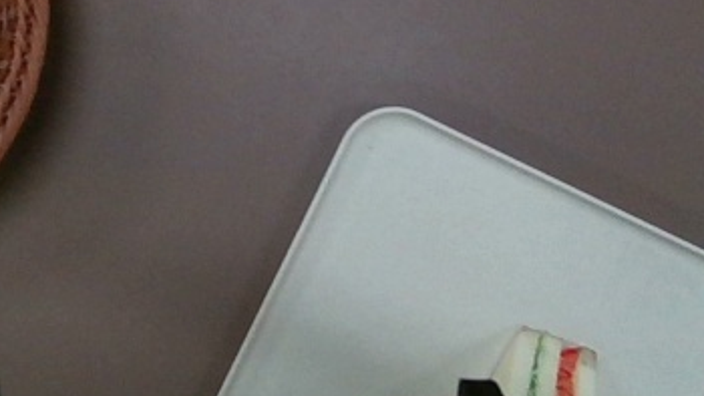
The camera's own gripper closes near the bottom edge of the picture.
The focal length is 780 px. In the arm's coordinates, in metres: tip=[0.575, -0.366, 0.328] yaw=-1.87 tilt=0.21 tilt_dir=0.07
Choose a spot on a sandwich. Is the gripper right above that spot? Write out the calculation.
Sandwich: at (562, 372)
Spot straight below the gripper: (311, 239)
Error right in the picture: about 0.147 m
Error up in the picture: about -0.077 m
Picture right, in the arm's axes = (cos(yaw), sin(yaw)) = (cos(-1.87), sin(-1.87)) = (-0.295, -0.956)
Picture up, in the arm's axes = (-sin(yaw), cos(yaw)) = (0.956, -0.295)
Move = error right * picture right + error up * picture up = 0.147 * (-0.295, -0.956) + (-0.077) * (0.956, -0.295) = (-0.117, -0.118) m
New position = tip + move = (0.575, -0.366) + (-0.117, -0.118) = (0.458, -0.484) m
Distance to move = sqrt((-0.117)^2 + (-0.118)^2) = 0.166 m
Lined up (within 0.02 m)? 0.166 >= 0.02, so no
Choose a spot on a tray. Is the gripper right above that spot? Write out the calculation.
Tray: at (409, 250)
Spot straight below the gripper: (311, 239)
Error right in the picture: about 0.060 m
Error up in the picture: about -0.007 m
Picture right, in the arm's axes = (cos(yaw), sin(yaw)) = (cos(-1.87), sin(-1.87)) = (-0.295, -0.956)
Picture up, in the arm's axes = (-sin(yaw), cos(yaw)) = (0.956, -0.295)
Move = error right * picture right + error up * picture up = 0.060 * (-0.295, -0.956) + (-0.007) * (0.956, -0.295) = (-0.024, -0.055) m
New position = tip + move = (0.575, -0.366) + (-0.024, -0.055) = (0.551, -0.421) m
Distance to move = sqrt((-0.024)^2 + (-0.055)^2) = 0.060 m
Lined up (within 0.02 m)? 0.060 >= 0.02, so no
